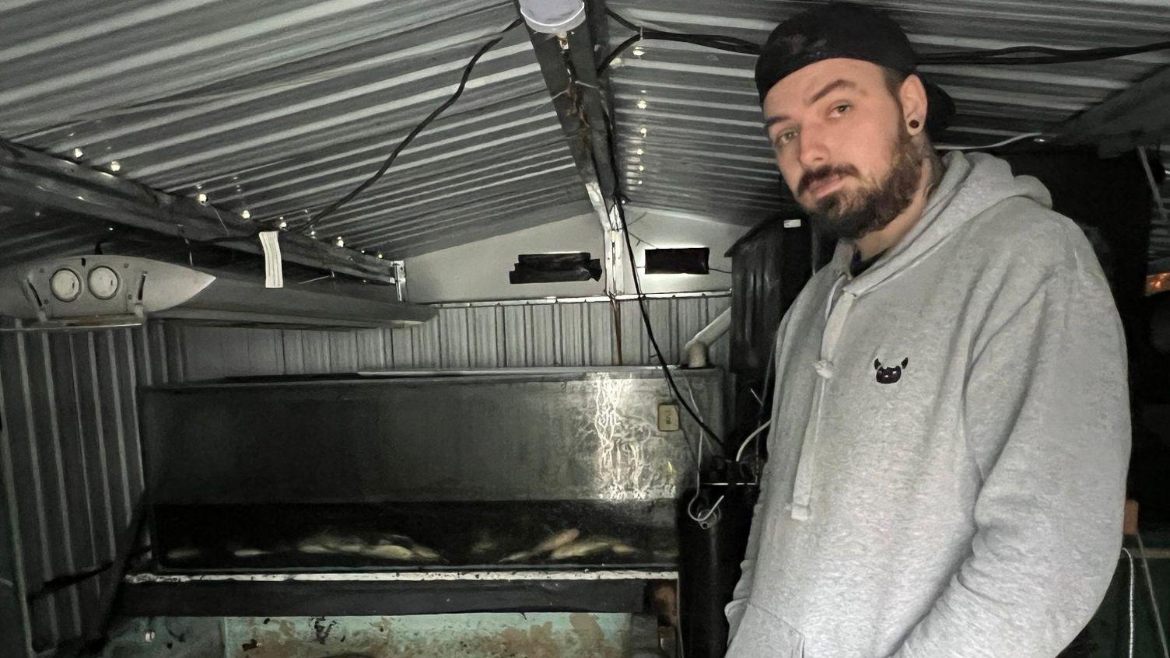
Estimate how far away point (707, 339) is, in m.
3.022
